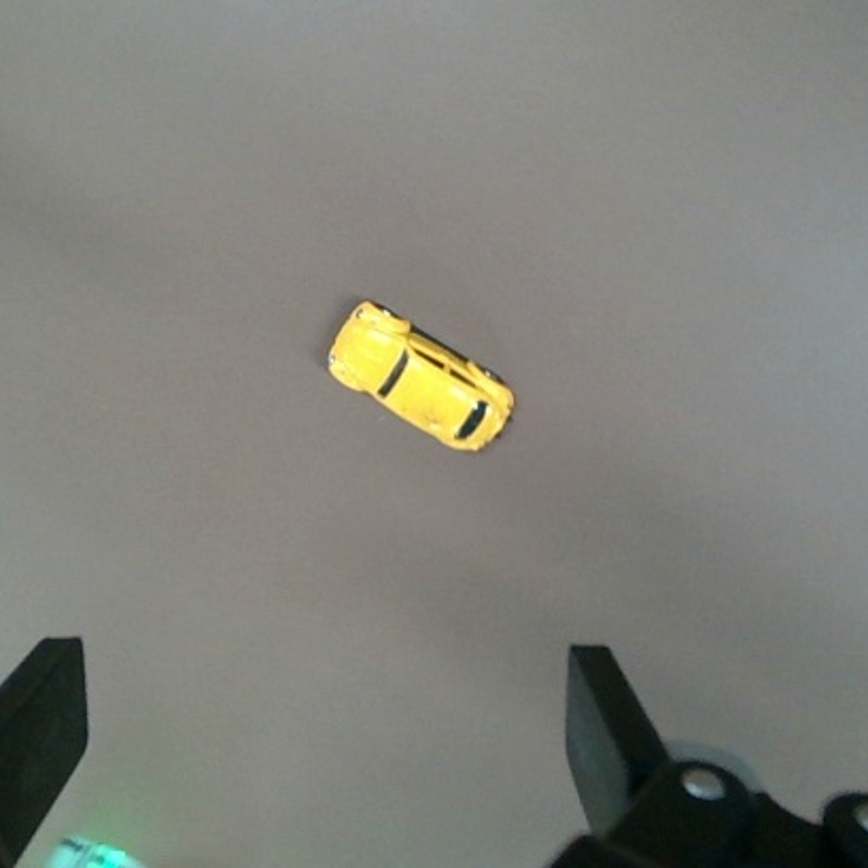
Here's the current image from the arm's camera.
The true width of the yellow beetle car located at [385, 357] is 4.7 cm.
